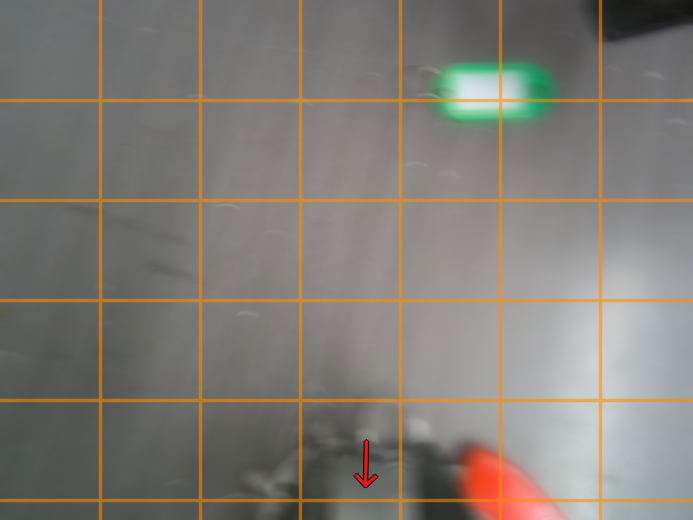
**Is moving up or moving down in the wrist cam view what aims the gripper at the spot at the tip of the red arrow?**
down

